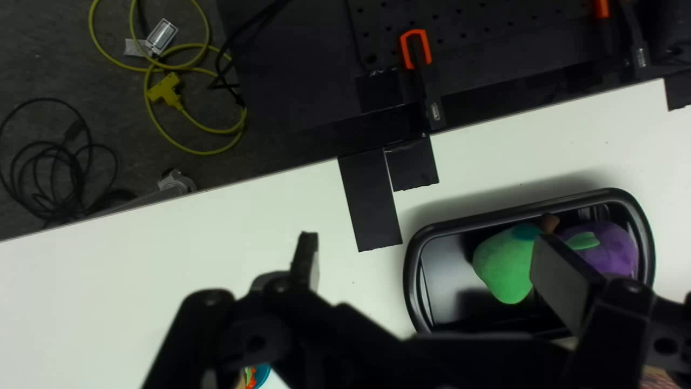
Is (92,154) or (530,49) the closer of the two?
(530,49)

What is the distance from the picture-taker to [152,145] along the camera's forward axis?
1.30 m

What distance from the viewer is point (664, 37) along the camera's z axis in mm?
415

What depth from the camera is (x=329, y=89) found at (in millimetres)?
458

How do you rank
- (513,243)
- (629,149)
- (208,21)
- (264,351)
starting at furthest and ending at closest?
(208,21), (629,149), (513,243), (264,351)

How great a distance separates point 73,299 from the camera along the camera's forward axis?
472mm

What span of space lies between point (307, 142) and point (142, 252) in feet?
2.86

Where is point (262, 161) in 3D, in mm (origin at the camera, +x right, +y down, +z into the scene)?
(-277, -112, 1301)

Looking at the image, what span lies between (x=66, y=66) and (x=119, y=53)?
7.20 inches

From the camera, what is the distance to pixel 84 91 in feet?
4.20

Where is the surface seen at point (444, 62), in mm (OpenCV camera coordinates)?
(111, -150, 448)

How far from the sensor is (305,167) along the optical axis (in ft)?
1.42

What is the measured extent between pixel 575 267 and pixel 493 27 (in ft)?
1.25

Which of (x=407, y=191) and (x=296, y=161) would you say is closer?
(x=407, y=191)

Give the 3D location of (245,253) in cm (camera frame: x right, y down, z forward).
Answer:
(-11.5, 6.6, 45.2)

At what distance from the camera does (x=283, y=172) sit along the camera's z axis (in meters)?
0.43

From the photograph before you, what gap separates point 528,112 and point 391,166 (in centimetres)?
15.4

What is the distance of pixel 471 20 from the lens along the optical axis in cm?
43.2

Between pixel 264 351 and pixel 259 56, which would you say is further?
pixel 259 56

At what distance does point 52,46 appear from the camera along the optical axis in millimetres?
1256

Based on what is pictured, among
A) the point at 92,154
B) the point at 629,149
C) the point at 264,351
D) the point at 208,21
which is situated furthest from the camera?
the point at 92,154

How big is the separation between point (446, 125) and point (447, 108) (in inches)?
1.99

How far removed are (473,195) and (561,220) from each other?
9.5cm
